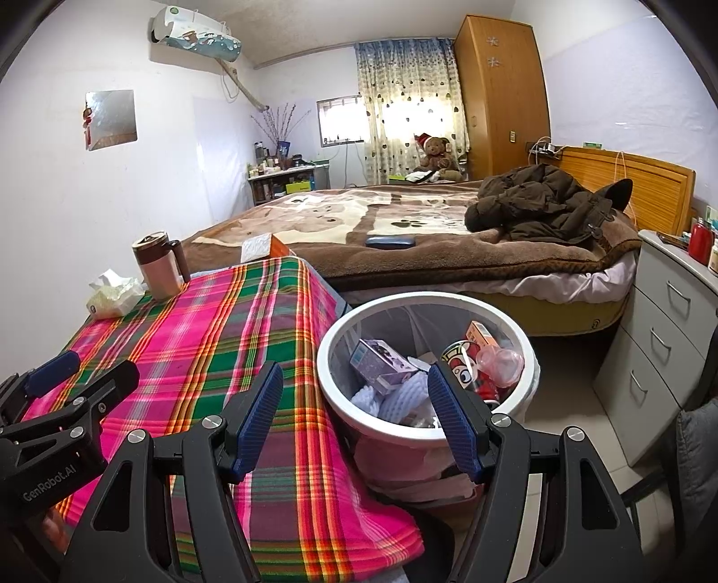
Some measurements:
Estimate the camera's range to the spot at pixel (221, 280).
524 mm
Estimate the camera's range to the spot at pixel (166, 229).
1505 mm
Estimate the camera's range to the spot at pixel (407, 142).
2324 mm
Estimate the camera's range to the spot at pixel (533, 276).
585 mm
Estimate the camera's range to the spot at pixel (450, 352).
286 mm
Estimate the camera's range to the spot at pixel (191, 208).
1719 mm
